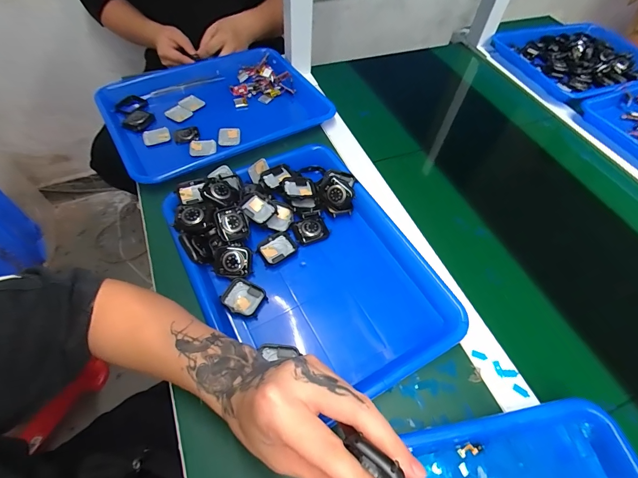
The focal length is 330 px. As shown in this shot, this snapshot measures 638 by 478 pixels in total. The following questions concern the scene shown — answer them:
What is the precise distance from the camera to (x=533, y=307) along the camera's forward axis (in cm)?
98.1

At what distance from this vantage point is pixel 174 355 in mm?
278

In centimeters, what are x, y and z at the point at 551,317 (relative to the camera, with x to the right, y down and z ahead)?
(67.2, 22.7, 95.9)

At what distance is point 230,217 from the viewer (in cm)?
39.6

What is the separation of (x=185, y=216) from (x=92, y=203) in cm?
113.5

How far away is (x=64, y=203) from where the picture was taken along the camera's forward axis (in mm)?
1268

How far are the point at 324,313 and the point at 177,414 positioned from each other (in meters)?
0.176

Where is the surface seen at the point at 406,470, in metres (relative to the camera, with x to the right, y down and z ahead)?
(0.048, 0.128, 0.183)

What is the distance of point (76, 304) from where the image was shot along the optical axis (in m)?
0.308

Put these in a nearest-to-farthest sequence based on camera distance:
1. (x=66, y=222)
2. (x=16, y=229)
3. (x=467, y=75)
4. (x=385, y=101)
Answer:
(x=16, y=229), (x=467, y=75), (x=385, y=101), (x=66, y=222)

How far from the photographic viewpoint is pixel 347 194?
1.439ft

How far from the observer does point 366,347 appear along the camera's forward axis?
362 millimetres

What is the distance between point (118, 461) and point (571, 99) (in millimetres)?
916

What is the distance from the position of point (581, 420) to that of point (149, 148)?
62.6cm

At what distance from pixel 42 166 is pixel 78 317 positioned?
3.977 feet

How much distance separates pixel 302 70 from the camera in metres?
0.632

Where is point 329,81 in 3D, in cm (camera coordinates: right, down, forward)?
(2.4, -35.8, 75.5)

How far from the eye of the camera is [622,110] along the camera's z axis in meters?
0.628

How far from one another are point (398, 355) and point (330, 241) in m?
0.160

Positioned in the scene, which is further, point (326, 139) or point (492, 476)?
point (326, 139)

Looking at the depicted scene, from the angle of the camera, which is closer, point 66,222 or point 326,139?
point 326,139

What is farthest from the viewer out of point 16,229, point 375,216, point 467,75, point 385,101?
point 385,101

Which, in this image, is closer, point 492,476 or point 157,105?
point 492,476
